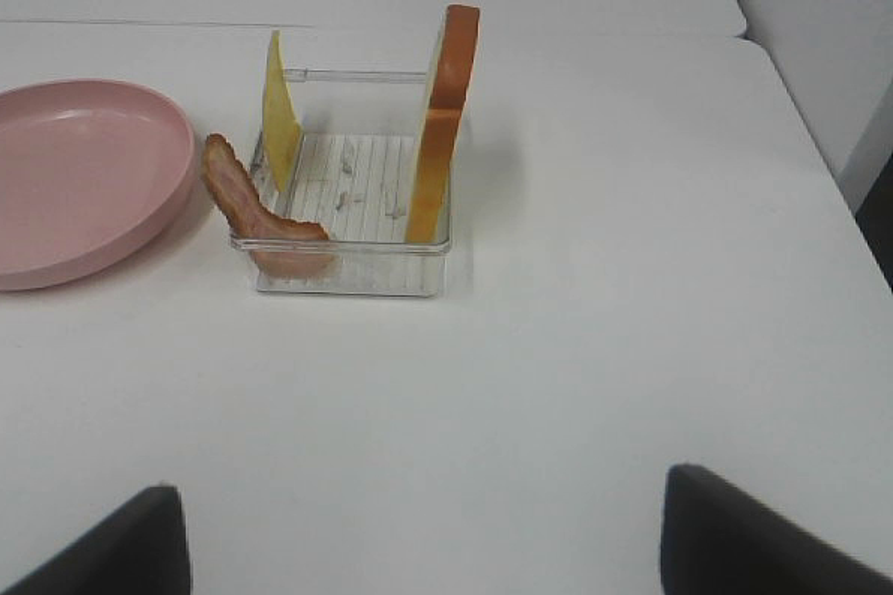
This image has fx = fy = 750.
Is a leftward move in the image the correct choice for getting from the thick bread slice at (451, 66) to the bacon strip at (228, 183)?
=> Yes.
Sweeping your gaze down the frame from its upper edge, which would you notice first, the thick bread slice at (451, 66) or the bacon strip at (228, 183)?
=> The thick bread slice.
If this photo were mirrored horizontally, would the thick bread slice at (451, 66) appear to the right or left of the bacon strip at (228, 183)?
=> Left.
